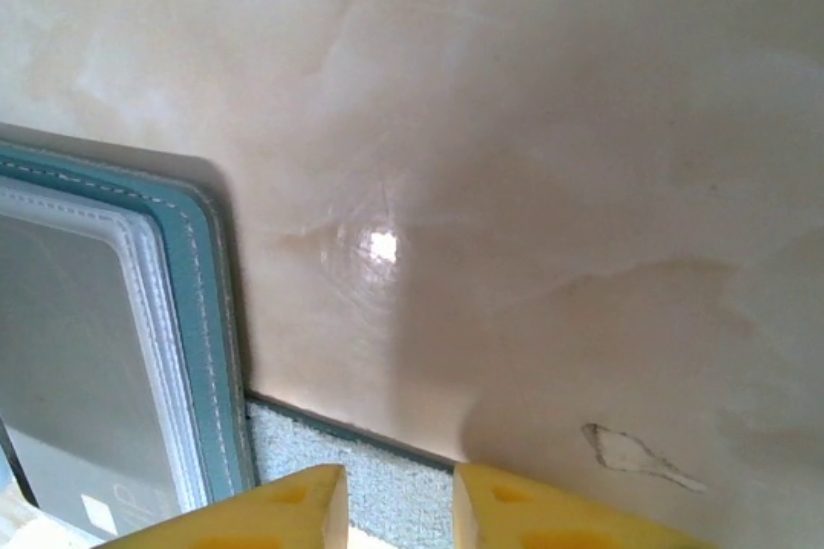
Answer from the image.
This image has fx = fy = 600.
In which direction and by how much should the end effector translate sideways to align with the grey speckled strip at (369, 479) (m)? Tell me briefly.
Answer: Approximately 0.006 meters left.
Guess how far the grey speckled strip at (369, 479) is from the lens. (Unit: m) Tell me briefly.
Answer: It's about 0.104 meters away.
